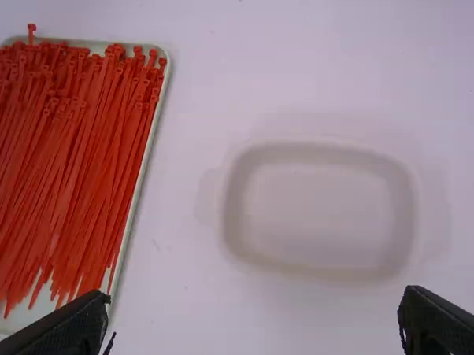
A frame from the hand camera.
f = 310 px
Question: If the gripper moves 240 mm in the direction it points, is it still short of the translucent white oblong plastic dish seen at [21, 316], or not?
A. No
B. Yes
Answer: A

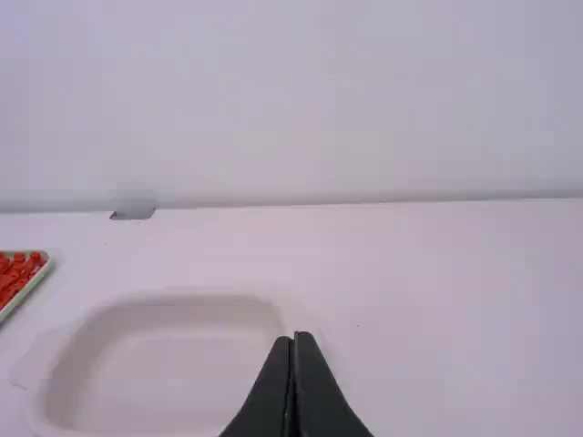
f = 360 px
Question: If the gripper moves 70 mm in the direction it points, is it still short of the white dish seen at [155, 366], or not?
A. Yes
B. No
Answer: A

